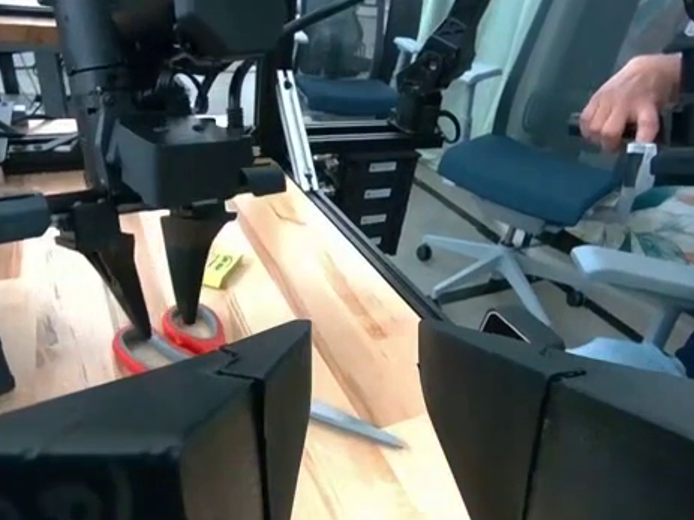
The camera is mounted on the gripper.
What is the distance between the camera and the spot at [367, 370]? 0.34 meters
Please tell me the depth of the spot at [526, 194] as seen from the camera. 1.66 meters
Is the spot at [128, 372] nearer to the camera than the spot at [114, 71], or the other way round? the spot at [114, 71]
